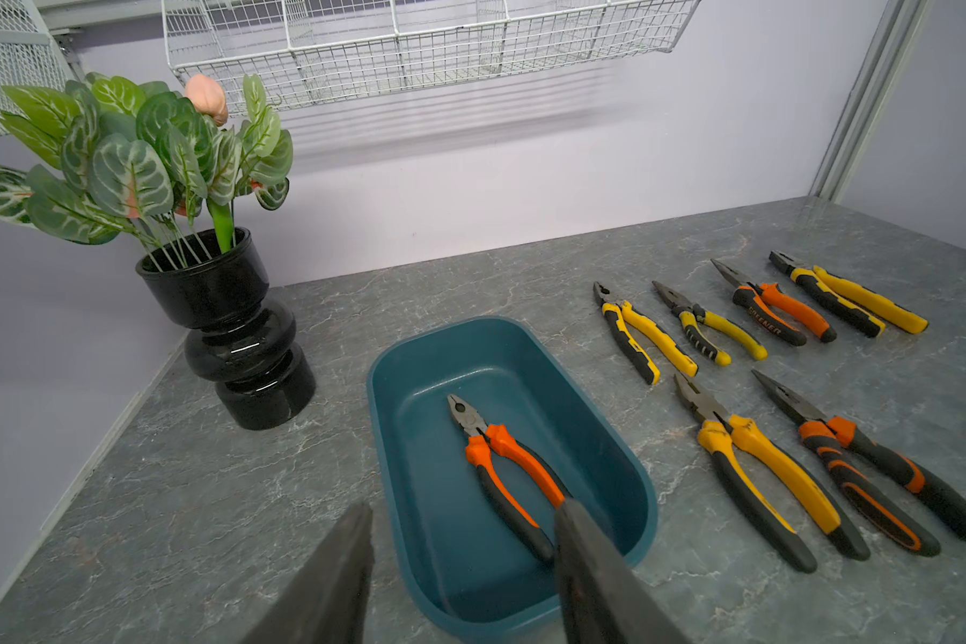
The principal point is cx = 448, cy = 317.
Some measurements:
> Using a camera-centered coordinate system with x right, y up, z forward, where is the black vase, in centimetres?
[-20.2, -3.4, 34.8]
